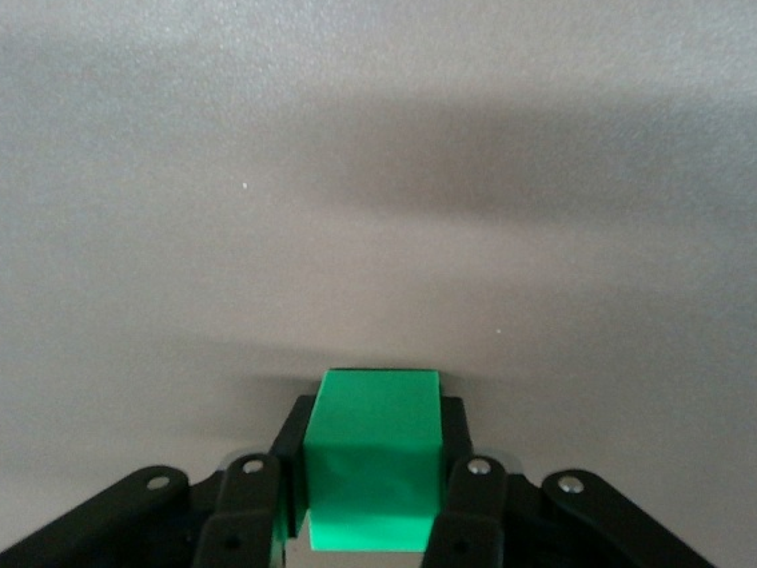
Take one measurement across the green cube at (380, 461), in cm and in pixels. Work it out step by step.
Real span ~ 3.4 cm
Opposite edges: (305, 461), (441, 461)
Span in pixels = 441 - 305 = 136 px
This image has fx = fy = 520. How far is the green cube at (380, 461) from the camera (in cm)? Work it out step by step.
Depth = focal length * real span / span in pixels = 520 * 3.4 / 136 = 13.0 cm
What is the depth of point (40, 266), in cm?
15.3
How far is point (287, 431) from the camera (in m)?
0.138
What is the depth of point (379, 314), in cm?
15.4
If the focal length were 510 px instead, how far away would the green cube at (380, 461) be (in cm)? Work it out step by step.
Depth = focal length * real span / span in pixels = 510 * 3.4 / 136 = 12.8 cm
